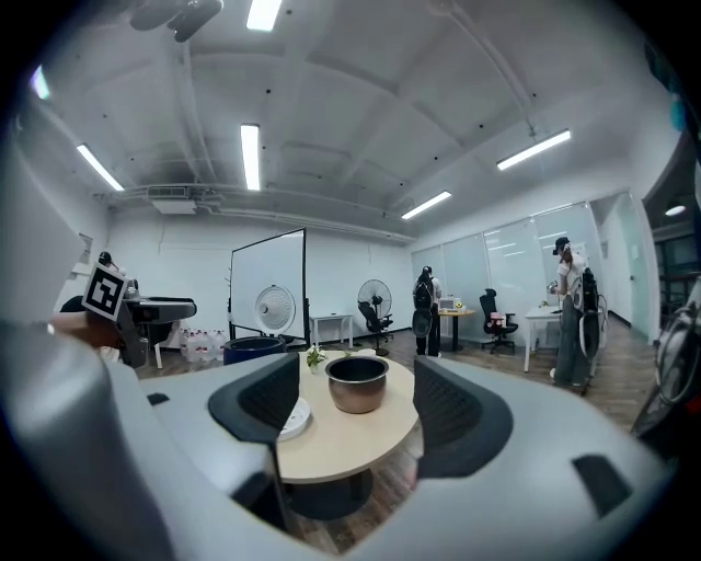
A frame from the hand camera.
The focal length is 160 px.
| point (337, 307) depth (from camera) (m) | 3.81 |
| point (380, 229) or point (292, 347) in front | point (292, 347) |
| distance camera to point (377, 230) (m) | 4.04 |
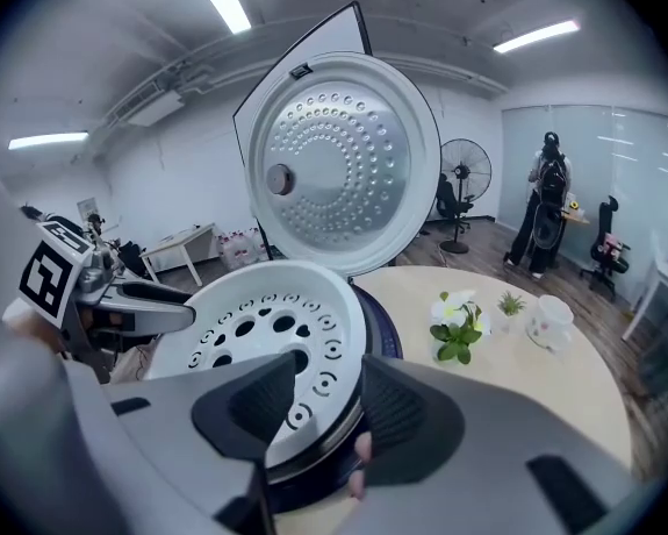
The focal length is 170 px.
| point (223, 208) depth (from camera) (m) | 2.63 |
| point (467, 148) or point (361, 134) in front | point (361, 134) |
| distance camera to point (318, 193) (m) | 0.21 |
